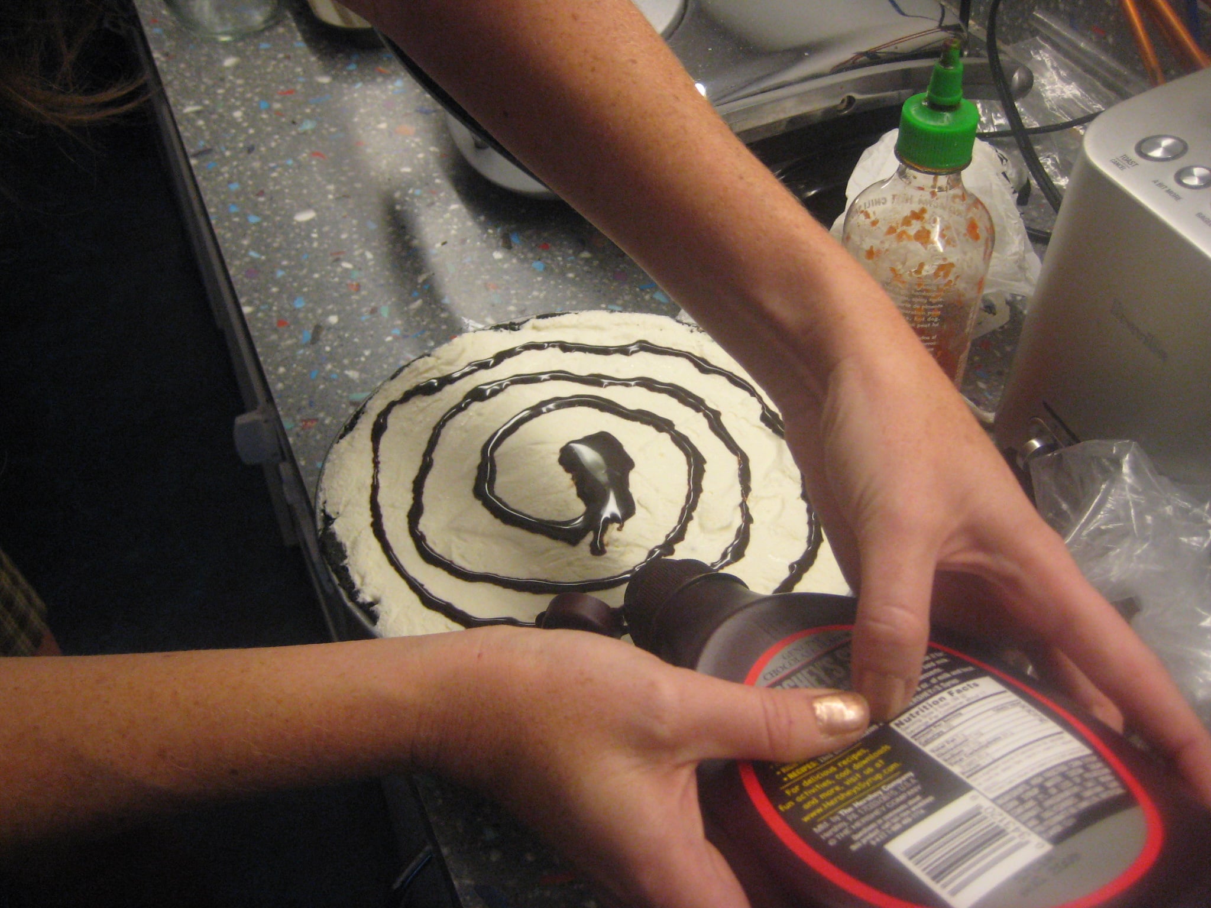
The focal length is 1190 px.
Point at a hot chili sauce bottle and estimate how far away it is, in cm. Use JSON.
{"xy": [930, 220], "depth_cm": 56.1}
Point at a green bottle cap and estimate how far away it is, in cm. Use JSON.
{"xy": [939, 120], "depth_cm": 49.4}
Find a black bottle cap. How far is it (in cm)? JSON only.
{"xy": [658, 592], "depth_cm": 44.8}
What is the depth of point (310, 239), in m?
0.698
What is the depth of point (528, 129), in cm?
50.4
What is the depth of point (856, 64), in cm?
65.9
